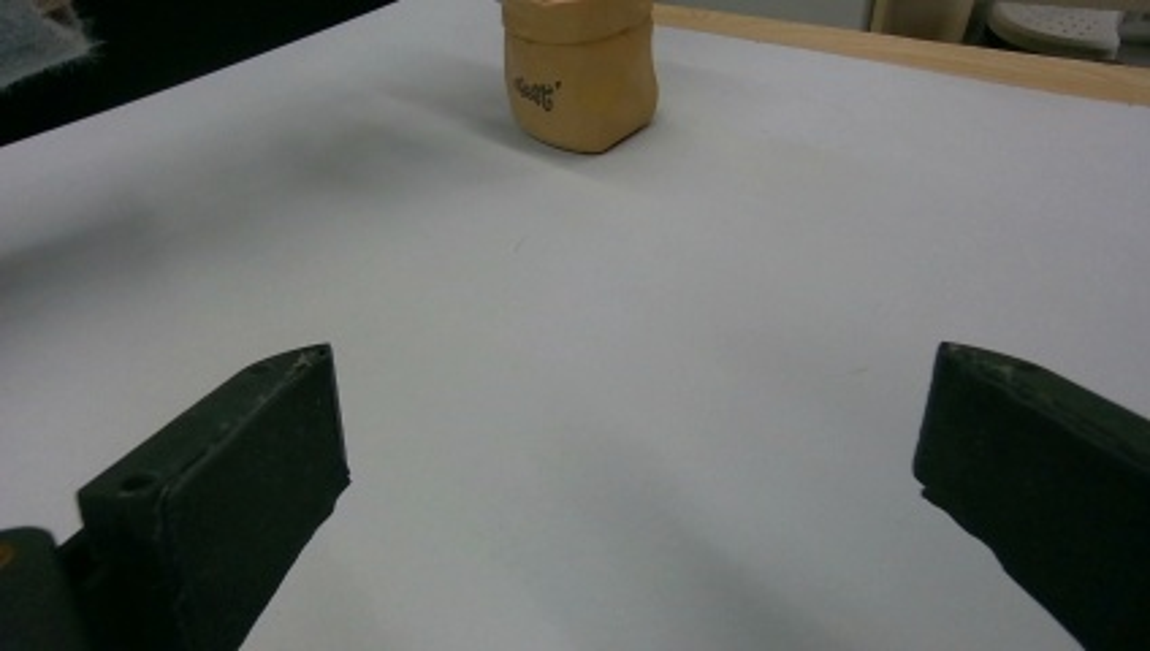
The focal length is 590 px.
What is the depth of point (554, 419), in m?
0.192
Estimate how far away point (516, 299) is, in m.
0.239
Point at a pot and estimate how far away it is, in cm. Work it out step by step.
Pixel: (579, 74)
Edge pixels: (505, 77), (655, 77)
Apparent size = 655 - 505 = 150 px
Real size ~ 7.9 cm
Distance from the camera = focal length * real size / apparent size = 590 * 7.9 / 150 = 31.1 cm
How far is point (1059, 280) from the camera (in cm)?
20.2
